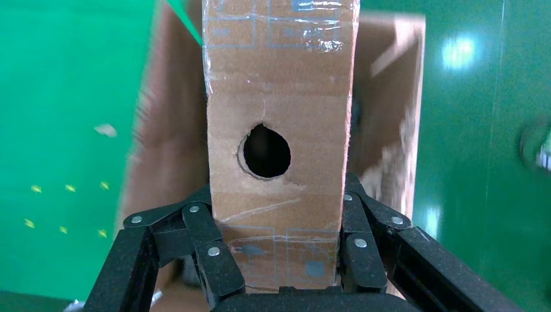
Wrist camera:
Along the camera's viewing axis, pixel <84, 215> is 48.7 centimeters out.
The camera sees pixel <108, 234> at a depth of 48.9 centimeters.
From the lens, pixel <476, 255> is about 48.2 centimeters away.
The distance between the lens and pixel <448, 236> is 48.1 centimeters.
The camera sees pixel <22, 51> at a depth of 47.2 centimeters.
